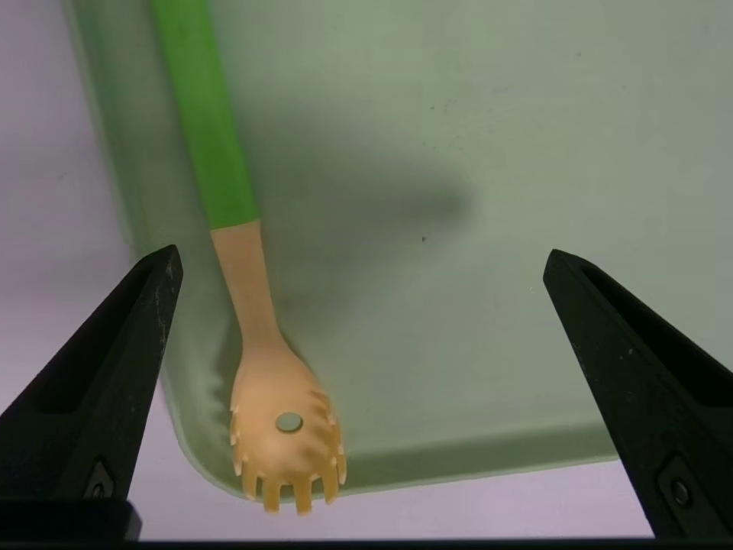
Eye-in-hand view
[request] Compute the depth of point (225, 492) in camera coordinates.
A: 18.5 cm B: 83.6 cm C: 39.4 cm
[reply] A: 18.5 cm
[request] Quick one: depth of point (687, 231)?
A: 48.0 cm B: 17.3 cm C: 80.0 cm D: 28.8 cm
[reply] B: 17.3 cm
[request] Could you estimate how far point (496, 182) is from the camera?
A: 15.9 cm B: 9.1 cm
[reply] A: 15.9 cm
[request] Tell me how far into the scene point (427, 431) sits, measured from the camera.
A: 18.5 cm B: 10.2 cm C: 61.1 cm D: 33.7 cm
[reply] A: 18.5 cm
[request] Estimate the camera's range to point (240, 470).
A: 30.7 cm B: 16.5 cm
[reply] B: 16.5 cm
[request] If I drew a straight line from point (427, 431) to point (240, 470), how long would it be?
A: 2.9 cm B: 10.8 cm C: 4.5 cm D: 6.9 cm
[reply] D: 6.9 cm
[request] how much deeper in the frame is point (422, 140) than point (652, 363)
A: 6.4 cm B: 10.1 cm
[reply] A: 6.4 cm
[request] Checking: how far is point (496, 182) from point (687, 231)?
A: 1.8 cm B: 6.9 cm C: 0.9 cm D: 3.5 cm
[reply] B: 6.9 cm
